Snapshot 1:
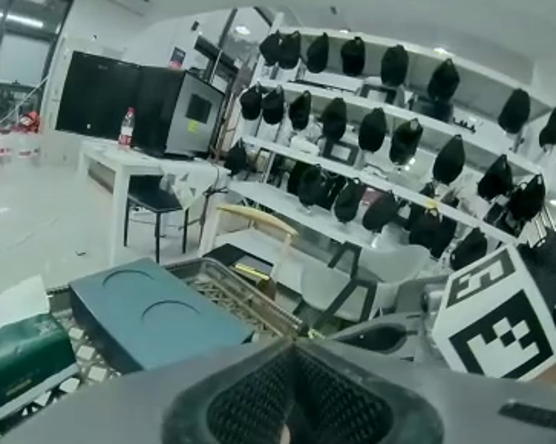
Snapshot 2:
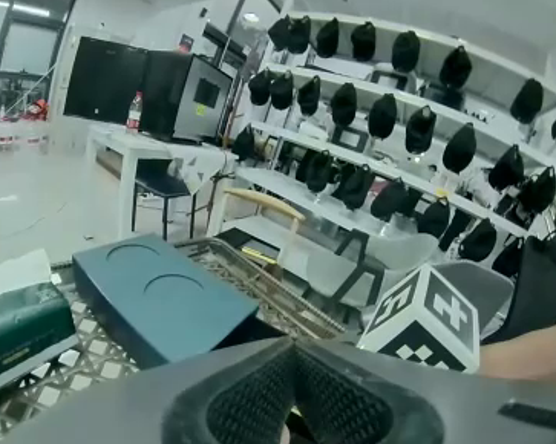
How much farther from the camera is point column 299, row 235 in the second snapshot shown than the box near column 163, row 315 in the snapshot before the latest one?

1855 mm

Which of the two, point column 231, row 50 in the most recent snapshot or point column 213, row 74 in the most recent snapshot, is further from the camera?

point column 231, row 50 in the most recent snapshot

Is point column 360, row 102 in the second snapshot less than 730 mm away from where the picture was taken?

no

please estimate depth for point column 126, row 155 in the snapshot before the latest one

around 1002 mm

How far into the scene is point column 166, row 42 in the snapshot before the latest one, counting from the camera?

around 3334 mm

